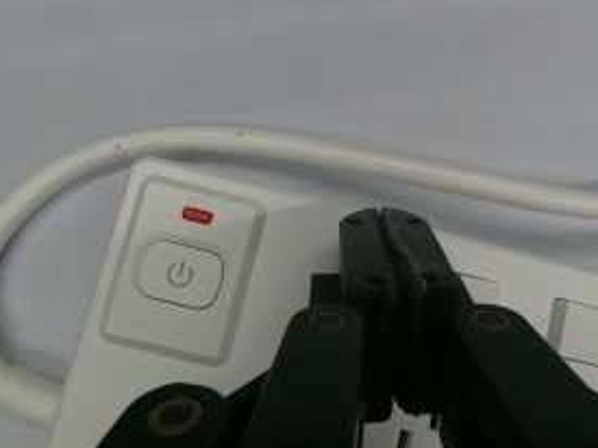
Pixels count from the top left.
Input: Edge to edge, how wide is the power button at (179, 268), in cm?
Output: Around 1.8 centimetres
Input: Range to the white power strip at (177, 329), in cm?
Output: Around 10.4 centimetres
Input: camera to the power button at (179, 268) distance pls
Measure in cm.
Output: Around 10.5 centimetres
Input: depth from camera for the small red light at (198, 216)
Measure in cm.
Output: Around 10.7 centimetres
